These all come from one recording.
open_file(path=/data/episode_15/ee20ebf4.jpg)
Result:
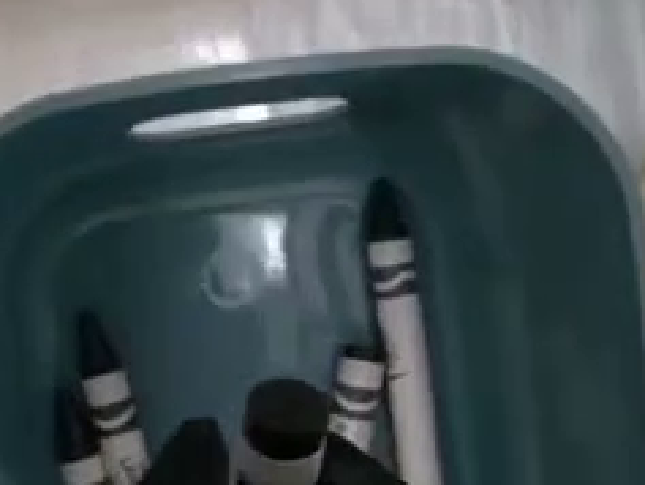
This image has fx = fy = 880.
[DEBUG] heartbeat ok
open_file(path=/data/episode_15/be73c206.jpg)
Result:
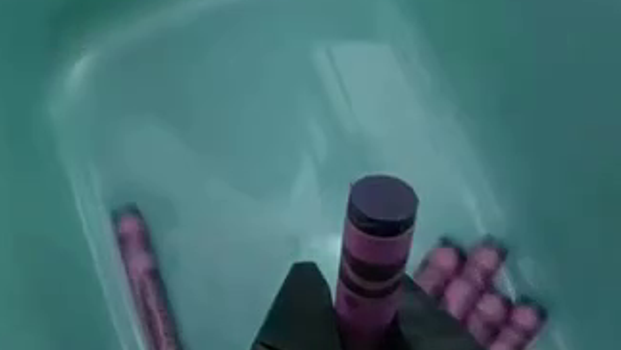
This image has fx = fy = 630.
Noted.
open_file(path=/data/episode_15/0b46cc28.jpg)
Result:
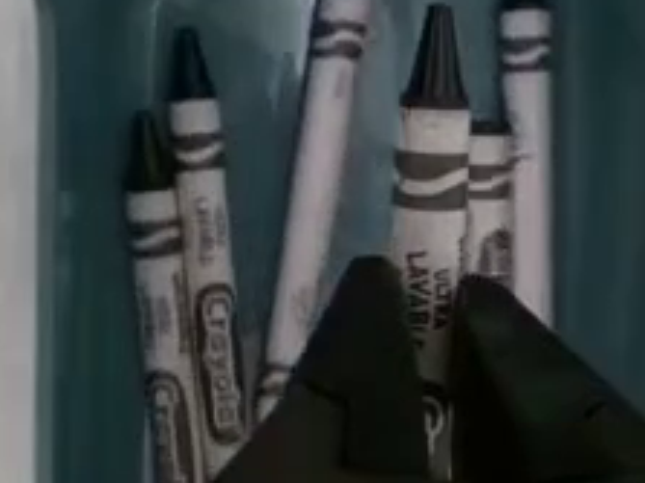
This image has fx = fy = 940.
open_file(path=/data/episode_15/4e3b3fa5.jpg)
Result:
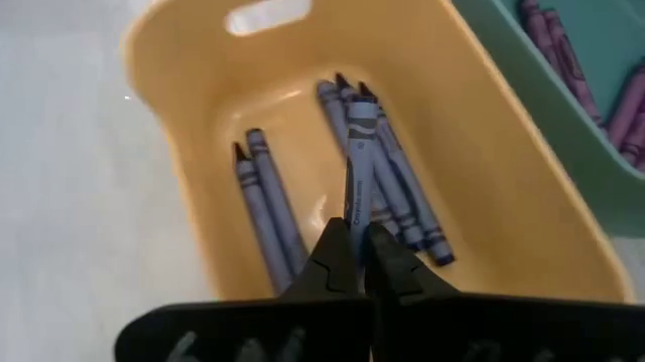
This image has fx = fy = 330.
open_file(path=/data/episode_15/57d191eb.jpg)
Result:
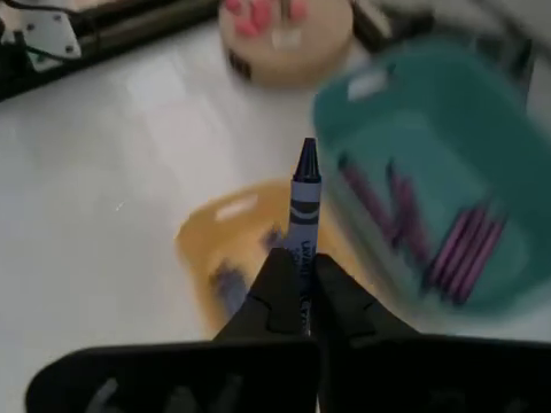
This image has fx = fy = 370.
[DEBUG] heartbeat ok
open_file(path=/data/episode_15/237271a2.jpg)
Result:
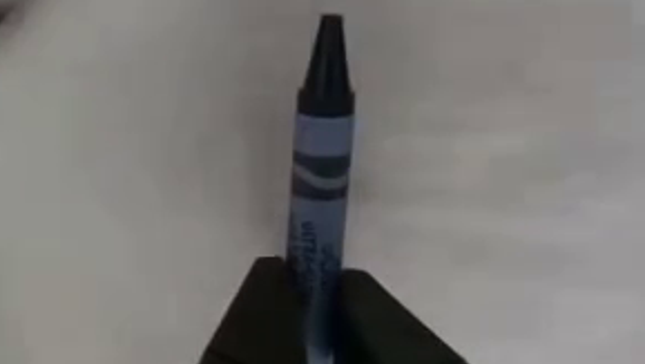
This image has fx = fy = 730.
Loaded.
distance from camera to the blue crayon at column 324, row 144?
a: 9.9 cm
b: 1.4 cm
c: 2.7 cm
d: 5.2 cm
a
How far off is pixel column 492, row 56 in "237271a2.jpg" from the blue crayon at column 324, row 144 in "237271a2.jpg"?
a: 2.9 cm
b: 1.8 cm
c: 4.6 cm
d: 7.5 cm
a
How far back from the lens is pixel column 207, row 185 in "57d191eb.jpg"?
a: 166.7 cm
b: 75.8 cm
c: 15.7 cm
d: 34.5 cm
d
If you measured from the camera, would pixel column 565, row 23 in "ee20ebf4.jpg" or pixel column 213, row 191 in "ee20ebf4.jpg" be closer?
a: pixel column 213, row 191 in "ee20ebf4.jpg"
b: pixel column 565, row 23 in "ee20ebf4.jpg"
a
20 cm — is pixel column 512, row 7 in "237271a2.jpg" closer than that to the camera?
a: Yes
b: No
a
